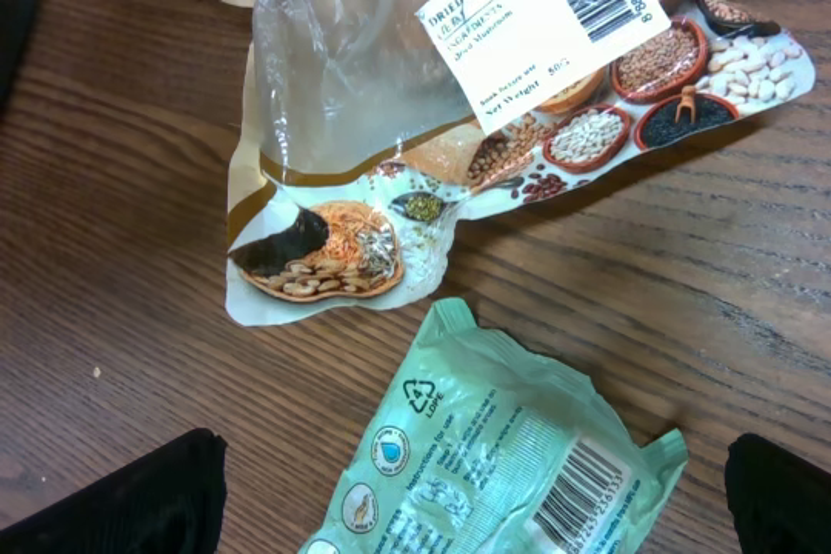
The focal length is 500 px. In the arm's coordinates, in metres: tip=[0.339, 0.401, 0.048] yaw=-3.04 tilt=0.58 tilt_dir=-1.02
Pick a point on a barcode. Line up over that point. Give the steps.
Barcode: at (579, 499)
Where the gripper would land: (522, 423)
Offset right in the image ~ 0.014 m
Offset up in the image ~ -0.018 m
Image right, in the arm's axes = (cos(yaw), sin(yaw)) = (cos(-3.04), sin(-3.04)) = (-0.995, -0.101)
Image up, in the arm's axes = (-sin(yaw), cos(yaw)) = (0.101, -0.995)
Move = offset right * image right + offset up * image up = 0.014 * (-0.995, -0.101) + (-0.018) * (0.101, -0.995) = (-0.016, 0.016) m
New position = tip + move = (0.339, 0.401) + (-0.016, 0.016) = (0.323, 0.417) m
Length of the move = sqrt((-0.016)**2 + 0.016**2) = 0.023 m
Lined up already (within 0.02 m)? 0.023 >= 0.02, so no
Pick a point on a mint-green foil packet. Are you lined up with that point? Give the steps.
Mint-green foil packet: at (500, 467)
Where the gripper would land: (522, 423)
Offset right in the image ~ -0.006 m
Offset up in the image ~ -0.011 m
Image right, in the arm's axes = (cos(yaw), sin(yaw)) = (cos(-3.04), sin(-3.04)) = (-0.995, -0.101)
Image up, in the arm's axes = (-sin(yaw), cos(yaw)) = (0.101, -0.995)
Move = offset right * image right + offset up * image up = -0.006 * (-0.995, -0.101) + (-0.011) * (0.101, -0.995) = (0.005, 0.012) m
New position = tip + move = (0.339, 0.401) + (0.005, 0.012) = (0.344, 0.413) m
Length of the move = sqrt(0.005**2 + 0.012**2) = 0.013 m
Lined up (within 0.02 m)? 0.013 < 0.02, so yes
